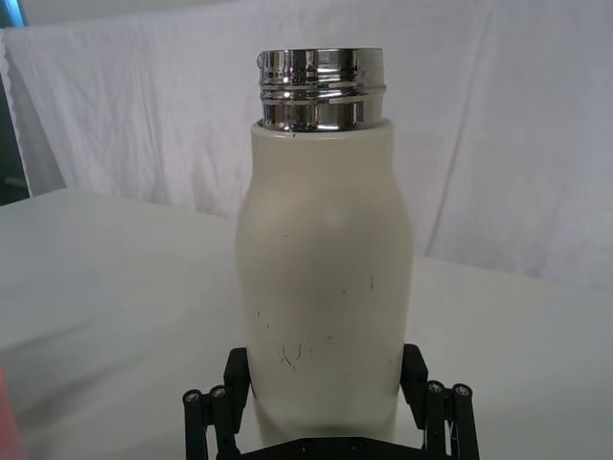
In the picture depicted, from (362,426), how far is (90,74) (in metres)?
0.822

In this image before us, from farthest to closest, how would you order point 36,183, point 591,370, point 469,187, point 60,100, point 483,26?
point 36,183, point 60,100, point 469,187, point 483,26, point 591,370

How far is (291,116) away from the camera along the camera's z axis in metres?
0.109

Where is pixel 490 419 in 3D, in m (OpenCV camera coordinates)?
(0.125, 0.127, 0.260)

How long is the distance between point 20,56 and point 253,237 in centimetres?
97.7

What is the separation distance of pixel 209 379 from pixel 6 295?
0.984 ft

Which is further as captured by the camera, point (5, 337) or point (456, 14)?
point (456, 14)

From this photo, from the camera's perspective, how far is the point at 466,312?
0.373 metres

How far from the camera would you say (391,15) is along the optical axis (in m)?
0.440

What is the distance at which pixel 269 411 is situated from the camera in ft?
0.497

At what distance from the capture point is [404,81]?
0.460 m

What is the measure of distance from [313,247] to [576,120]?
0.411 metres

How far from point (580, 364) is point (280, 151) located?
32.3 centimetres

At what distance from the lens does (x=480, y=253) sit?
19.53 inches

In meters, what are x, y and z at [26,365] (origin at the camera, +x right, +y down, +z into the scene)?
(-0.244, 0.111, 0.321)

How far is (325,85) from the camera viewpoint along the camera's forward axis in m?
0.104

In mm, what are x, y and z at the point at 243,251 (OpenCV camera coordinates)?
(-24, 6, 137)

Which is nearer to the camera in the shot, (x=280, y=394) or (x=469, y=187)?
(x=280, y=394)

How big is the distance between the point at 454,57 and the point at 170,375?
0.438 m

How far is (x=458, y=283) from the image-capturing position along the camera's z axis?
16.72 inches

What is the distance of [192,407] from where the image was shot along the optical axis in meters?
0.141

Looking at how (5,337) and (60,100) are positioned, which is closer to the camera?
(5,337)

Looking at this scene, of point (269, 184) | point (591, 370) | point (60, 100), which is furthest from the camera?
point (60, 100)
